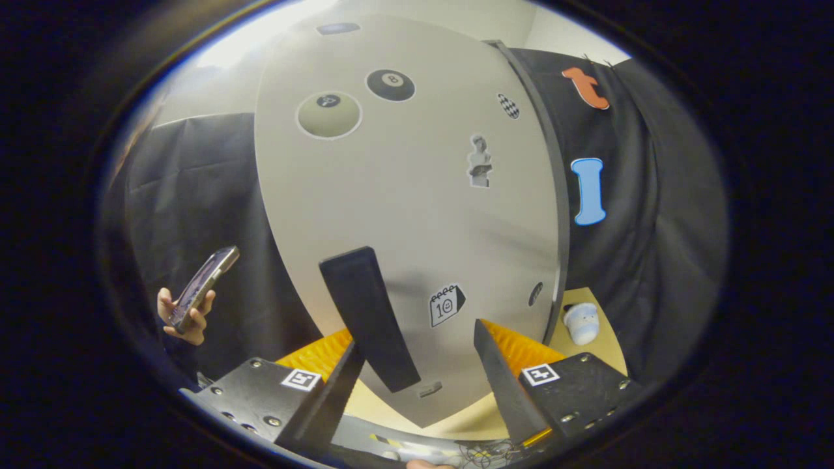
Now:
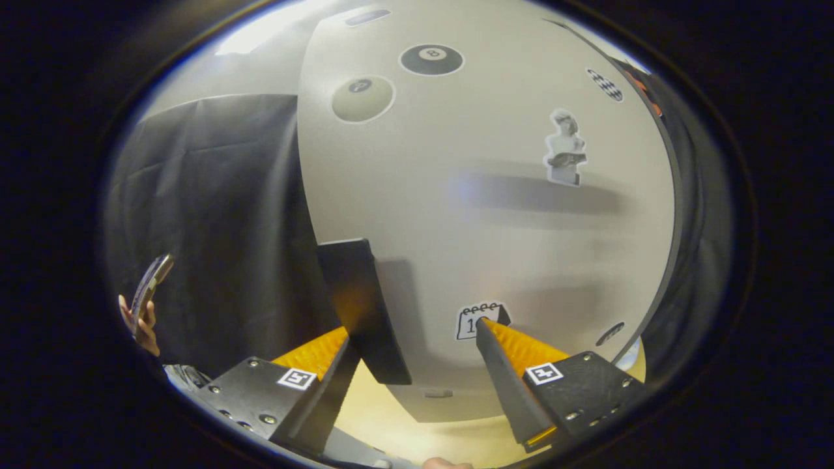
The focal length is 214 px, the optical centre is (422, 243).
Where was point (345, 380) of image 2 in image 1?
on the gripper
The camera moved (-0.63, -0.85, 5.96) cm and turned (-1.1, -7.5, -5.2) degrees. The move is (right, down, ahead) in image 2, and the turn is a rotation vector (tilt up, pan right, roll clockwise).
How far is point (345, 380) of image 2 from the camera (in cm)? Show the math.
In image 1: it moves with the camera, so can't triangulate
Depth by eye ≈ 8.9 cm
